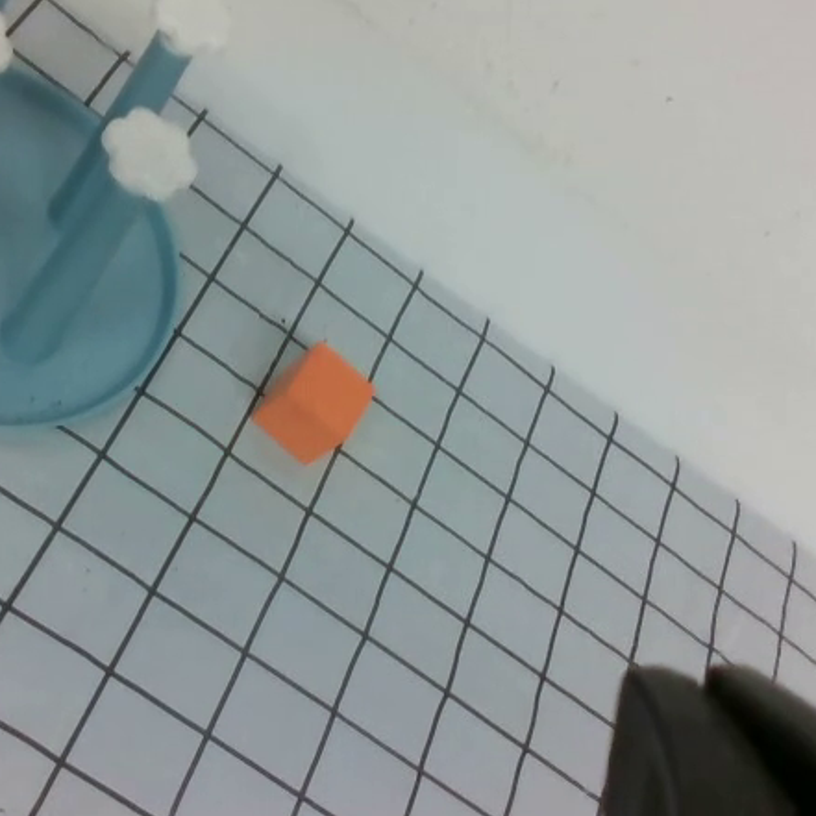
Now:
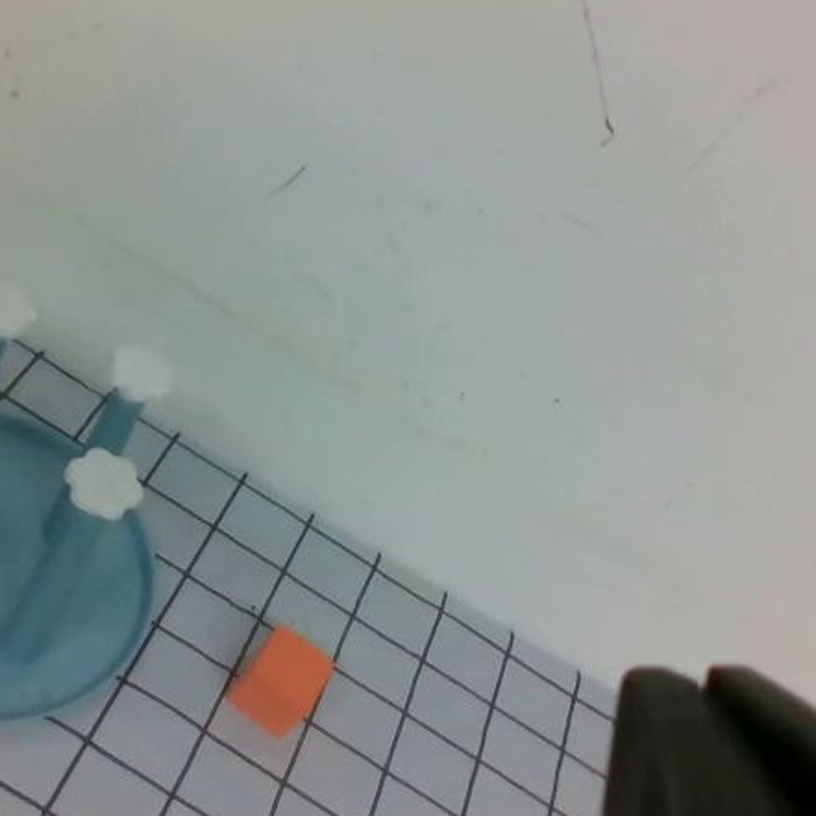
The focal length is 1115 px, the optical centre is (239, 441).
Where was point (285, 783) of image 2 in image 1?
[311, 512]
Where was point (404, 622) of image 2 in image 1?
[442, 348]
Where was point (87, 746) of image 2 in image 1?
[102, 460]
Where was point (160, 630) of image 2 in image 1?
[181, 338]
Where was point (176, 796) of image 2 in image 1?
[197, 519]
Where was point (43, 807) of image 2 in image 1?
[54, 522]
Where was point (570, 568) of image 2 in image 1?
[636, 301]
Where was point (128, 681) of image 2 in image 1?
[146, 393]
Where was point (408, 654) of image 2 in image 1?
[444, 383]
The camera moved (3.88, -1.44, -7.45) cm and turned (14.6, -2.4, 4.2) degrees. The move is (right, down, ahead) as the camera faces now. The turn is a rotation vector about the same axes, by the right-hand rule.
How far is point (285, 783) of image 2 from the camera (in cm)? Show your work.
Match in image 1: (311, 512)
Lens distortion: small
Without the rotation = (311, 512) rotated by (-14.6, 2.4, -4.2) degrees = (379, 801)
Parallax in x = 379 - 285 = 94 px
Pixels from centre = 379 - 239 = 140 px
Depth = (focal length * move right - pixels from centre * move ahead) / parallax = (1115 * 3.88 - 140 * (-7.45)) / 94 = (4326.2 - (-1043)) / 94 = 5369.2 / 94 = 57.1 cm
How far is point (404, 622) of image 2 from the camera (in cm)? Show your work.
Match in image 1: (442, 348)
Lens distortion: small
Without the rotation = (442, 348) rotated by (-14.6, 2.4, -4.2) degrees = (496, 618)
Parallax in x = 496 - 404 = 92 px
Pixels from centre = 496 - 239 = 257 px
Depth = (focal length * move right - pixels from centre * move ahead) / parallax = (1115 * 3.88 - 257 * (-7.45)) / 92 = (4326.2 - (-1914.65)) / 92 = 6240.85 / 92 = 67.8 cm
